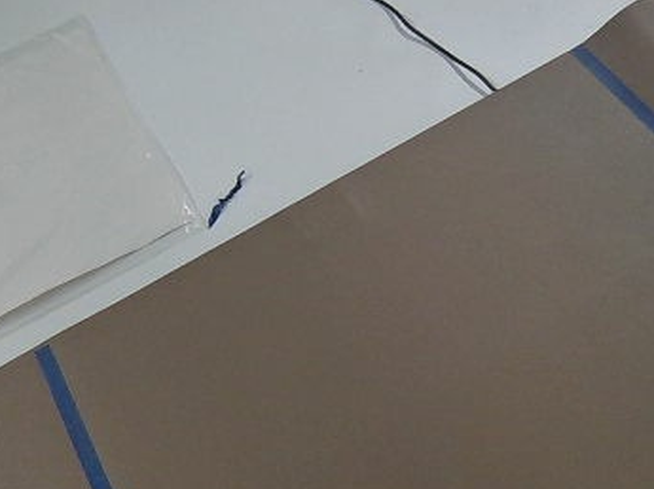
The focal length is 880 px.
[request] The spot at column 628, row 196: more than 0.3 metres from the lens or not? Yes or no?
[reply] yes
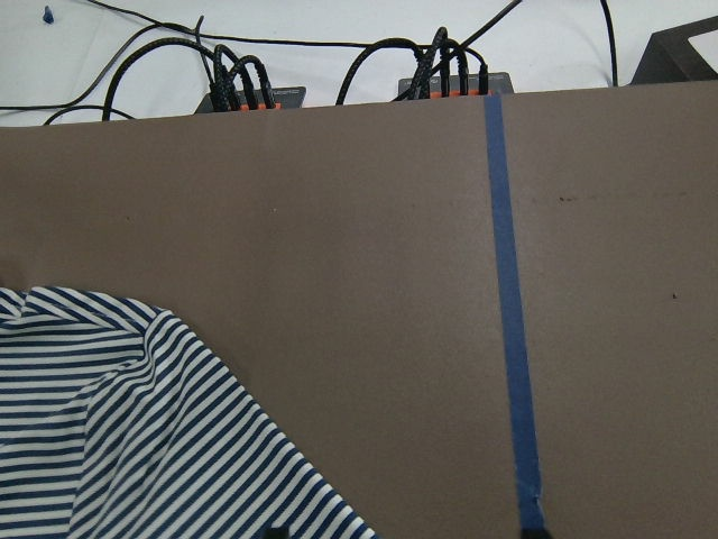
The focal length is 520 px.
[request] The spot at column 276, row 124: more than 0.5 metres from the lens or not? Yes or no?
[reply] no
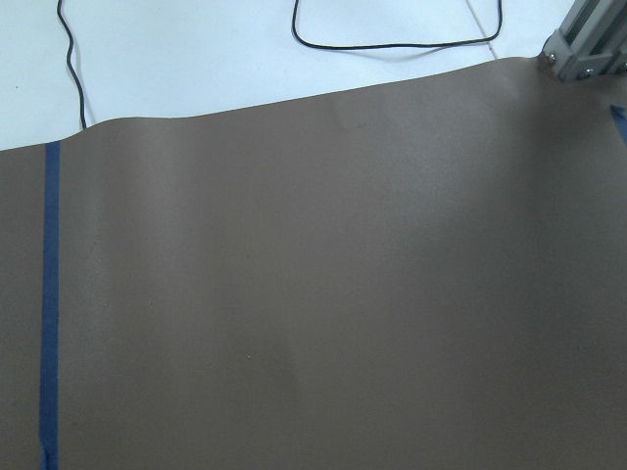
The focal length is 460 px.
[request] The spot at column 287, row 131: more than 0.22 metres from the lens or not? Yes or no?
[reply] yes
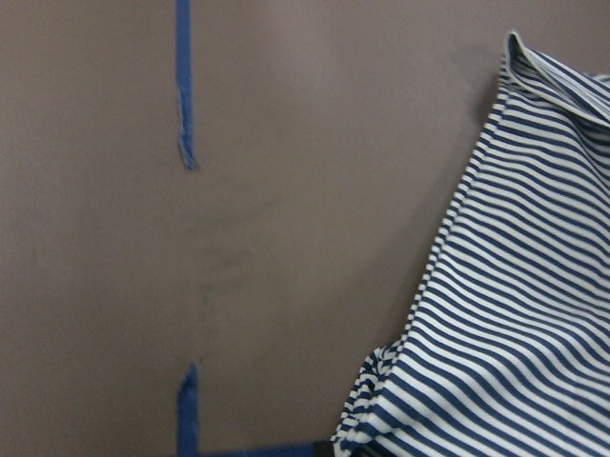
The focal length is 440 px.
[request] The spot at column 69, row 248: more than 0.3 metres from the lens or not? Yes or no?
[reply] no
